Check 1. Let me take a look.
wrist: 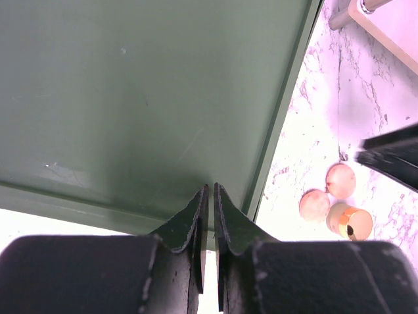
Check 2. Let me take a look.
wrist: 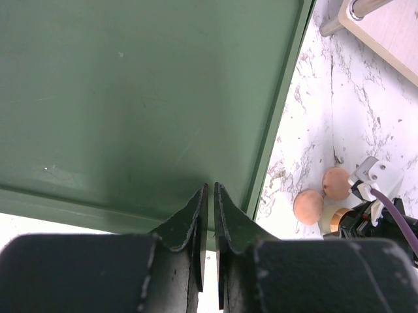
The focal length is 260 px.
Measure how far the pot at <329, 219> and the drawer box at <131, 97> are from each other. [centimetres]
42.0 cm
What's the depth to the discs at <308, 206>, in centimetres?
42.8 cm
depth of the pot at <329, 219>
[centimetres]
44.6 cm
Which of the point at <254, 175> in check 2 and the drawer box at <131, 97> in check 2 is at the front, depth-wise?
the drawer box at <131, 97> in check 2
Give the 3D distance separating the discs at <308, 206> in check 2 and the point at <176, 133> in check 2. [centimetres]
34.9 cm
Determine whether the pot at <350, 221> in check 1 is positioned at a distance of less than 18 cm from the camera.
no
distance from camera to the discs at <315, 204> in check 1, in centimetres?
43.8 cm
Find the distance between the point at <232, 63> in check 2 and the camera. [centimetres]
15.4 cm
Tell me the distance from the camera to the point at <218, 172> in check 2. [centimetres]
15.4 cm
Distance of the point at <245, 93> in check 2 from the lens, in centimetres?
15.8 cm
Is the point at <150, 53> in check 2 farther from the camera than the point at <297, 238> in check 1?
no
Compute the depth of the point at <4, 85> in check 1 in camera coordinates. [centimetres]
11.8 cm
